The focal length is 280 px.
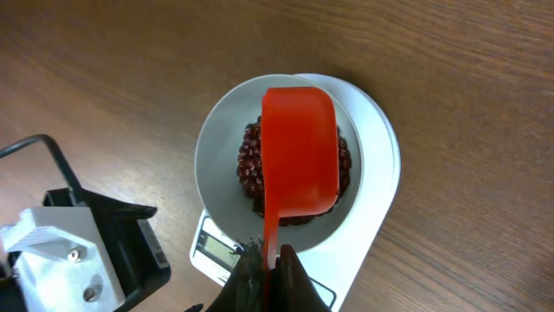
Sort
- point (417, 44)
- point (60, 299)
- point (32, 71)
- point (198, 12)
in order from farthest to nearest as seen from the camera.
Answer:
point (32, 71) > point (198, 12) > point (417, 44) > point (60, 299)

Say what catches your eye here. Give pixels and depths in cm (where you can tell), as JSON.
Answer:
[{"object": "red scoop", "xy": [298, 148]}, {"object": "white bowl", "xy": [220, 148], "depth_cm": 22.5}]

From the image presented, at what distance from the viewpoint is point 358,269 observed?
0.24 m

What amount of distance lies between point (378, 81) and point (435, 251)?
148 millimetres

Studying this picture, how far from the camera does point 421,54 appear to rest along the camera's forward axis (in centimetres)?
23.0

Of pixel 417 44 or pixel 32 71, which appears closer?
pixel 417 44

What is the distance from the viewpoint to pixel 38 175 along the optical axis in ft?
1.37

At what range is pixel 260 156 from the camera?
0.758ft

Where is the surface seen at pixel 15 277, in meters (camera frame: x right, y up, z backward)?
(-0.139, -0.066, -0.150)

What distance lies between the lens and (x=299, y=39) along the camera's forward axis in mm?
270

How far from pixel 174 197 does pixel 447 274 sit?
0.28 meters

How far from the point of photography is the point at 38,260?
0.458 ft

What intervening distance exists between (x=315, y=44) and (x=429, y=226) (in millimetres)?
188

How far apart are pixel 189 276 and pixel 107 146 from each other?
0.20 m

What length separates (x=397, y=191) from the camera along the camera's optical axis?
0.772 ft

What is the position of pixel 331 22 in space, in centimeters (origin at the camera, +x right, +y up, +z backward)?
(5.3, 12.2, -25.9)

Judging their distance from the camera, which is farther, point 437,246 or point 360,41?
point 360,41

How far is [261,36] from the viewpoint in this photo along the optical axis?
28.5 cm
